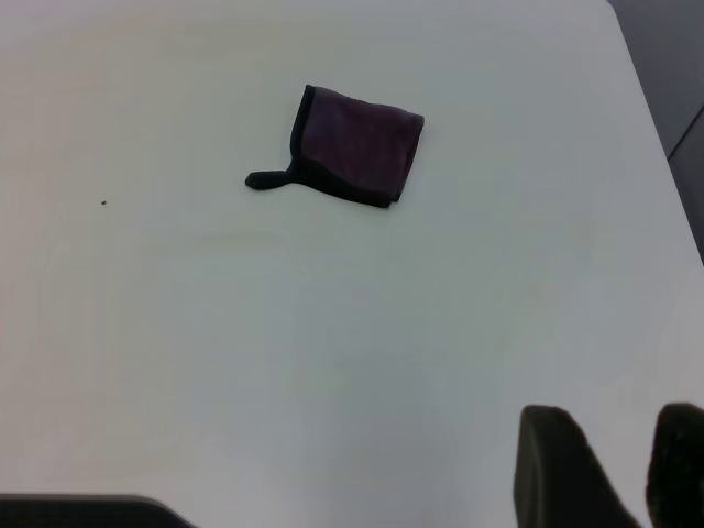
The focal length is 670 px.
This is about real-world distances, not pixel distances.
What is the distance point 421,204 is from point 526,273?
0.11m

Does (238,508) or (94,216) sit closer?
(238,508)

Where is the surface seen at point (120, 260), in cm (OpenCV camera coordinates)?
(-18.6, -0.8, 55.4)

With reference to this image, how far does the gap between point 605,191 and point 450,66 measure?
0.20 meters

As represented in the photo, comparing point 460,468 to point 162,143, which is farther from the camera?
point 162,143

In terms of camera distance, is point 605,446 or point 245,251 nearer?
point 605,446

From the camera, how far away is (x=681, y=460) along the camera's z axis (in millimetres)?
117

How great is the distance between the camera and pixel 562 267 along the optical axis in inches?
22.81

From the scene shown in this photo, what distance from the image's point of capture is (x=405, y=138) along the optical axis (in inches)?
24.07

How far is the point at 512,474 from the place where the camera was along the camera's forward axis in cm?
48.6

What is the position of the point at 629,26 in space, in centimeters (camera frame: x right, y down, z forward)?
(37.7, -32.3, 89.7)

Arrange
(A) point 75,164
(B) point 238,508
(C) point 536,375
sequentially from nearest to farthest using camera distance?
(B) point 238,508, (C) point 536,375, (A) point 75,164

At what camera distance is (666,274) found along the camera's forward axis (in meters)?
0.58

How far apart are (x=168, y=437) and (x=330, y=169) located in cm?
26.7

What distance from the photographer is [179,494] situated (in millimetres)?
464

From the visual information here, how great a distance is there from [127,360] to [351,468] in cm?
18.8

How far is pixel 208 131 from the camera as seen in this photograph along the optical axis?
0.63 m

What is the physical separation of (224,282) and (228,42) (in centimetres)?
28.3

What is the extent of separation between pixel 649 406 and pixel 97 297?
439 millimetres

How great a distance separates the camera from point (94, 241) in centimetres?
56.2

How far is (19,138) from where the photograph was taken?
61.2 cm

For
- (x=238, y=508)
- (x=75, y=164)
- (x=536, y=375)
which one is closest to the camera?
(x=238, y=508)

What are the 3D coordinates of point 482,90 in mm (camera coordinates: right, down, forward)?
(138, -182, 683)
